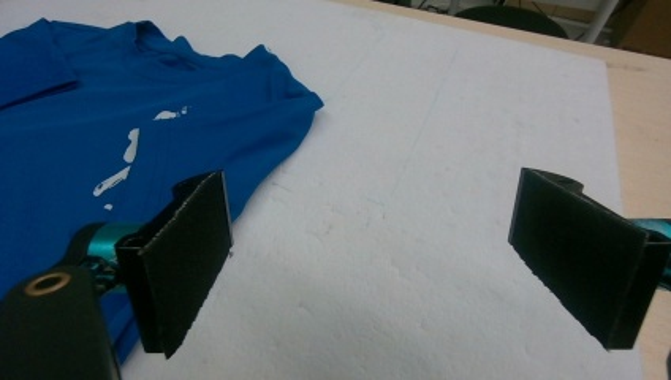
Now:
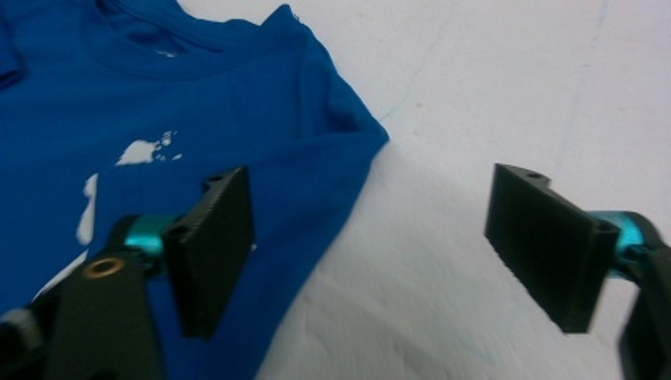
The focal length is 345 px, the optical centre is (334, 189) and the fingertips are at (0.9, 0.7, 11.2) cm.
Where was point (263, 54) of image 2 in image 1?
[246, 70]
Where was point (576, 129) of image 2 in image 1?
[436, 106]
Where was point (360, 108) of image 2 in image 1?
[307, 90]
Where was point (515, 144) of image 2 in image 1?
[400, 114]
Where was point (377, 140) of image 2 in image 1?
[317, 102]
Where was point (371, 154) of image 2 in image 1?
[313, 111]
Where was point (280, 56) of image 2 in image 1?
[258, 70]
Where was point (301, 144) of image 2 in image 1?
[271, 107]
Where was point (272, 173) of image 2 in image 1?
[253, 121]
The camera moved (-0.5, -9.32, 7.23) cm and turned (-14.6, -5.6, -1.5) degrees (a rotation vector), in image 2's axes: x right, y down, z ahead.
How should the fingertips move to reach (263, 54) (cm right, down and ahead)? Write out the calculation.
Match in image 1: (246, 70)
Lens distortion: small
Corrected for the turn = (246, 70) rotated by (14.6, 5.6, 1.5) degrees = (277, -39)
Disparity in y = -39 - 54 = -93 px
Pixels from centre = -39 - 189 = -228 px
Depth = (focal length * move down - pixels from centre * move ahead) / disparity = (345 * (-9.32) - (-228) * 7.23) / (-93) = (-3215.4 - (-1648.44)) / (-93) = -1566.96 / (-93) = 16.8 cm
Right of the camera = (x - centre x) * depth / focal length = (263 - 334) * 16.8 / 345 = -3.5 cm
Down from the camera = (y - centre y) * depth / focal length = (54 - 189) * 16.8 / 345 = -6.6 cm
Offset = (right, down, depth) - fingertips = (-3.5, -6.6, 16.8) - (0.9, 0.7, 11.2) = (-4.4, -7.3, 5.6) cm
If I closed now, would that point be between the fingertips? no
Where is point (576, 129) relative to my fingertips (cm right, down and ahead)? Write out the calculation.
Match in image 1: (436, 106)
Lens distortion: small
Corrected for the turn = (436, 106) rotated by (14.6, 5.6, 1.5) degrees = (491, 3)
Disparity in y = 3 - 129 = -126 px
Pixels from centre = 3 - 189 = -186 px
Depth = (focal length * move down - pixels from centre * move ahead) / disparity = (345 * (-9.32) - (-186) * 7.23) / (-126) = (-3215.4 - (-1344.78)) / (-126) = -1870.62 / (-126) = 14.8 cm
Right of the camera = (x - centre x) * depth / focal length = (576 - 334) * 14.8 / 345 = 10.4 cm
Down from the camera = (y - centre y) * depth / focal length = (129 - 189) * 14.8 / 345 = -2.6 cm
Offset = (right, down, depth) - fingertips = (10.4, -2.6, 14.8) - (0.9, 0.7, 11.2) = (9.5, -3.3, 3.6) cm
If I closed now, would that point be between the fingertips? no
